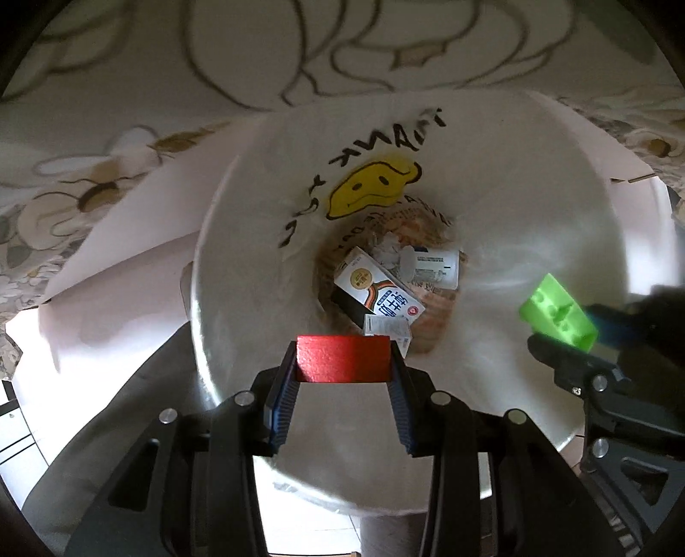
Give me the width of the red block seen at [336, 358], please.
2.0cm
Need to know how long the red block seen at [336, 358] is before moving on.
3.8cm
Distance, the yellow smiley seen at [376, 184] to the red block seen at [336, 358]?
18.3cm
Out of the yellow smiley seen at [376, 184] and the red block seen at [336, 358], which is closer in?
the red block
